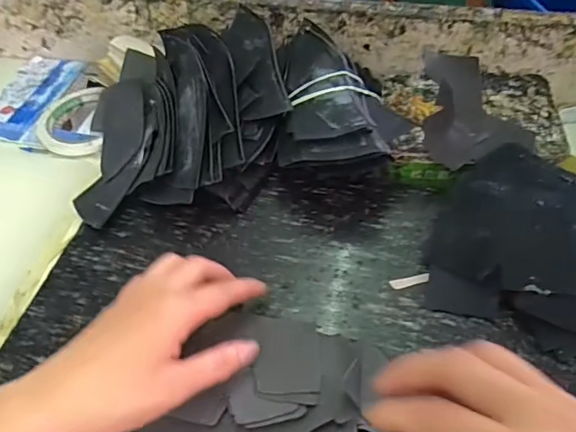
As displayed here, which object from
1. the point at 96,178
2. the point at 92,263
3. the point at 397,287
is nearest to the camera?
the point at 397,287

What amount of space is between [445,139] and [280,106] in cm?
13.8

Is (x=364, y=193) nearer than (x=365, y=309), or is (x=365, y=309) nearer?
(x=365, y=309)

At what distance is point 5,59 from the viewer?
611 mm

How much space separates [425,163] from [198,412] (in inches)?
10.14

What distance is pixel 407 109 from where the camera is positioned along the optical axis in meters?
0.427

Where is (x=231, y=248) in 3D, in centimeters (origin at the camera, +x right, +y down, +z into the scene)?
(-4.5, 2.6, 37.9)

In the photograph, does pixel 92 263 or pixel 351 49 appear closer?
pixel 92 263

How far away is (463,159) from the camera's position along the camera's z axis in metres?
0.383

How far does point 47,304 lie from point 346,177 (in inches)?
10.07

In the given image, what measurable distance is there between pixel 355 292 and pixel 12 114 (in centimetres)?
43.7

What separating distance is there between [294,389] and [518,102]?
313mm

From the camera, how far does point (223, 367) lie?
273mm

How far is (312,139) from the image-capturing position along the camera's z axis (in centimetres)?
36.7

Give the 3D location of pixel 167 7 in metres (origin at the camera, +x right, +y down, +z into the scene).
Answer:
(-0.125, -0.216, 0.492)

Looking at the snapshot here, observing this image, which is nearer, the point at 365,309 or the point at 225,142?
the point at 365,309

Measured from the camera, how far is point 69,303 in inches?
14.25

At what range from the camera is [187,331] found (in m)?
0.271

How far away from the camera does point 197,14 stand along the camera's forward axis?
490 millimetres

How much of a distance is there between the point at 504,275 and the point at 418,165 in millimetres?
121

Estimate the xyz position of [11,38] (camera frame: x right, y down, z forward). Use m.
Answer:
(-0.338, -0.217, 0.579)

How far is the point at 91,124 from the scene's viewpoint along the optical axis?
1.665 feet

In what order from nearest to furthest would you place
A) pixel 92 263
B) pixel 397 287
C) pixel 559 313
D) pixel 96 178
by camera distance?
pixel 559 313 → pixel 397 287 → pixel 92 263 → pixel 96 178
